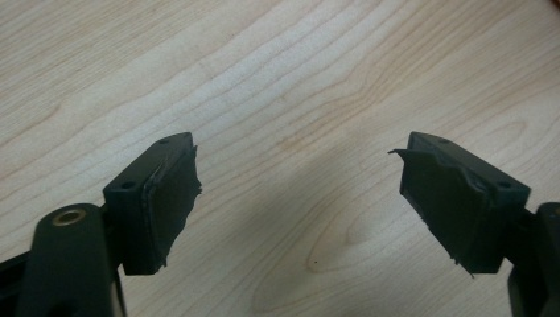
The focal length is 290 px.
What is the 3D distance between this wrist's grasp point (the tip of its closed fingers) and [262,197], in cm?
3.6

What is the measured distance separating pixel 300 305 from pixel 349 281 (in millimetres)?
24

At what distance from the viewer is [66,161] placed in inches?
5.25

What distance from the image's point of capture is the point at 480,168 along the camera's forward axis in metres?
0.076

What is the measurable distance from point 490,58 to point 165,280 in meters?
0.189

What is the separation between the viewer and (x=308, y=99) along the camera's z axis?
0.457 feet

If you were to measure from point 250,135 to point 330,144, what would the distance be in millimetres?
38

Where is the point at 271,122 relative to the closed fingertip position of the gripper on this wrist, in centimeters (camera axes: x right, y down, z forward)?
(-0.9, -1.3, 3.0)

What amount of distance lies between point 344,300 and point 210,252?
0.063 metres

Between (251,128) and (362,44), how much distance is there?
7.0cm

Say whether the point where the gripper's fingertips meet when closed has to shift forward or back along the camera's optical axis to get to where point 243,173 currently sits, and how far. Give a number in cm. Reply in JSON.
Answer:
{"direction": "forward", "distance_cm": 2.6}

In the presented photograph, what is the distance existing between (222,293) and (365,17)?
0.150 metres

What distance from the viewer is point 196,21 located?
0.144 metres

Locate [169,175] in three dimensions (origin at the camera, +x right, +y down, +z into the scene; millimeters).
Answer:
(-31, 5, 81)

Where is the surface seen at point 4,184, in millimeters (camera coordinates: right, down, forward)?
(-126, 12, 130)

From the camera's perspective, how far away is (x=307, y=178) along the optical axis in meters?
0.134

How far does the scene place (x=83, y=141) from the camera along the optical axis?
135mm

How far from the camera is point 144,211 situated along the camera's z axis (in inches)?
2.74

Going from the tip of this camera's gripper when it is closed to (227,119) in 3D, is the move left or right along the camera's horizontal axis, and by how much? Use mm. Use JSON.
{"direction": "left", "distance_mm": 30}

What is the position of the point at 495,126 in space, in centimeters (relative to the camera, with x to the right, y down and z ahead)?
(10.5, -1.6, 13.8)

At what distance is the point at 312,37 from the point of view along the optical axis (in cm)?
14.4

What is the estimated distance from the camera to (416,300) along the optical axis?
0.416 feet
